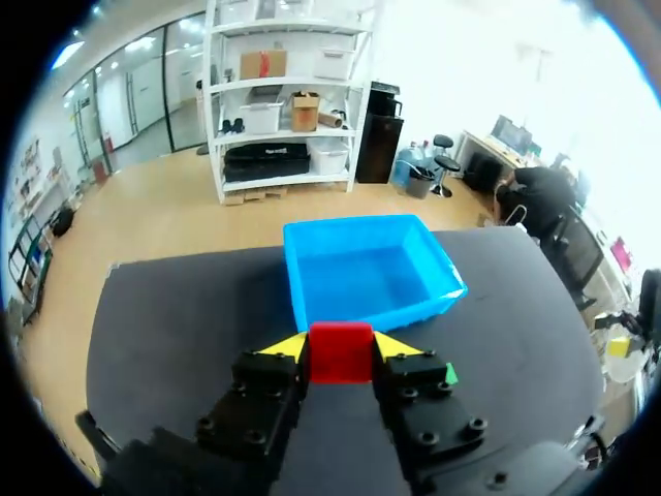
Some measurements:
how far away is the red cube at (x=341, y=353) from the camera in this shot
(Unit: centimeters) 10
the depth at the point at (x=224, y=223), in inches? 56
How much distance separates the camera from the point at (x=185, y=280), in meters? 0.30
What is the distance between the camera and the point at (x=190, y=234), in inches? 52
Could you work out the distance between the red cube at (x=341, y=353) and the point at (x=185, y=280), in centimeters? 32
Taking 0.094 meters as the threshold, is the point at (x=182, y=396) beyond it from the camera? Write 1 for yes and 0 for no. 1
